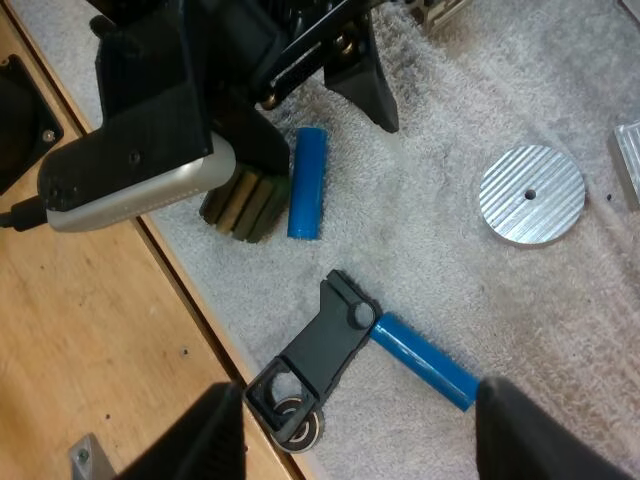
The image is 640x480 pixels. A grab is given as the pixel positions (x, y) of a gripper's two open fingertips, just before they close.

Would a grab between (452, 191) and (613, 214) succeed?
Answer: Yes

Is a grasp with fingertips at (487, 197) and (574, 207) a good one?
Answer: No

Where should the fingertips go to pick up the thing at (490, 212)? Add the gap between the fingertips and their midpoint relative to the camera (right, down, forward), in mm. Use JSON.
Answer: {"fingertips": [[461, 198], [603, 204]], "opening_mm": 70, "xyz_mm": [106, -26, 321]}

